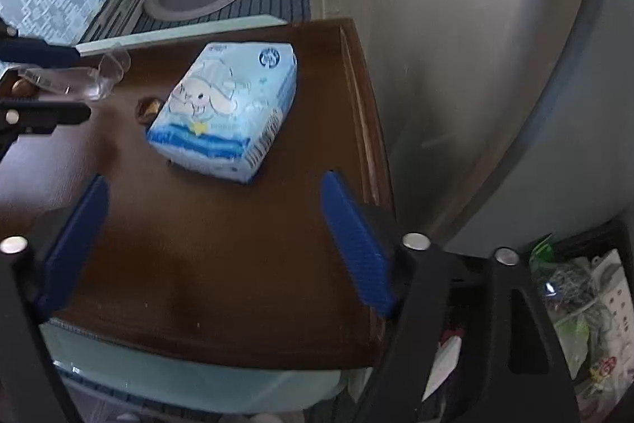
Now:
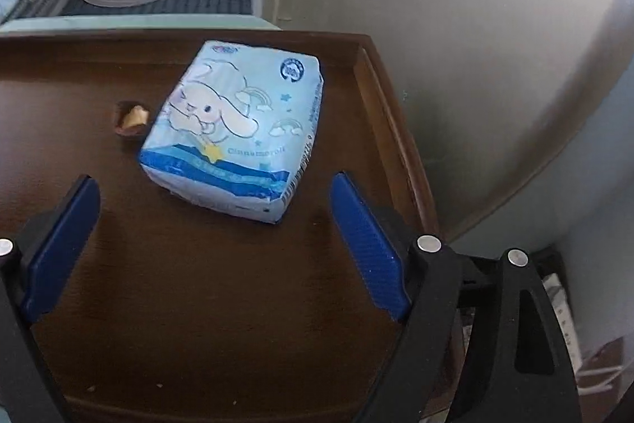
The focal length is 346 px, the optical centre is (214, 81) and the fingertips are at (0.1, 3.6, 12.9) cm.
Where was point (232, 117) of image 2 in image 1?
[218, 100]
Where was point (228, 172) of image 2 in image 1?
[208, 142]
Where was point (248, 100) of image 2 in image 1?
[233, 86]
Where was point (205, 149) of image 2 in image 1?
[193, 126]
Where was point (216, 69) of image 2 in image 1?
[208, 64]
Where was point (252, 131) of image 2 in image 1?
[232, 109]
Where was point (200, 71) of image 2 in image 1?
[197, 68]
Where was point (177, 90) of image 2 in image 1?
[178, 84]
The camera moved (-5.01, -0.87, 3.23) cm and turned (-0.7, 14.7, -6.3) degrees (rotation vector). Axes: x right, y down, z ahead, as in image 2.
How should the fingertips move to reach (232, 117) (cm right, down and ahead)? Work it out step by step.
Match in image 1: (218, 100)
Lens distortion: small
Corrected for the turn = (218, 100) rotated by (0.7, -14.7, 6.3) degrees = (126, 92)
Disparity in x = 126 - 232 = -106 px
Pixels from centre = 126 - 214 = -88 px
Depth = (focal length * move right - pixels from centre * move ahead) / disparity = (346 * (-5.01) - (-88) * 3.23) / (-106) = (-1733.46 - (-284.24)) / (-106) = -1449.22 / (-106) = 13.7 cm
Right of the camera = (x - centre x) * depth / focal length = (232 - 214) * 13.7 / 346 = 0.7 cm
Down from the camera = (y - centre y) * depth / focal length = (117 - 81) * 13.7 / 346 = 1.4 cm
Offset = (right, down, depth) - fingertips = (0.7, 1.4, 13.7) - (0.1, 3.6, 12.9) = (0.6, -2.2, 0.8) cm
Between the fingers? no
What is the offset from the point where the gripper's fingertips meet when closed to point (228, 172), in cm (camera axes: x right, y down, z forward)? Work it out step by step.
Match in image 1: (208, 142)
Lens distortion: small
Corrected for the turn = (208, 142) rotated by (0.7, -14.7, 6.3) degrees = (110, 134)
Disparity in x = 110 - 228 = -118 px
Pixels from centre = 110 - 214 = -104 px
Depth = (focal length * move right - pixels from centre * move ahead) / disparity = (346 * (-5.01) - (-104) * 3.23) / (-118) = (-1733.46 - (-335.92)) / (-118) = -1397.54 / (-118) = 11.8 cm
Right of the camera = (x - centre x) * depth / focal length = (228 - 214) * 11.8 / 346 = 0.5 cm
Down from the camera = (y - centre y) * depth / focal length = (172 - 81) * 11.8 / 346 = 3.1 cm
Offset = (right, down, depth) - fingertips = (0.5, 3.1, 11.8) - (0.1, 3.6, 12.9) = (0.4, -0.5, -1.1) cm
Between the fingers? yes
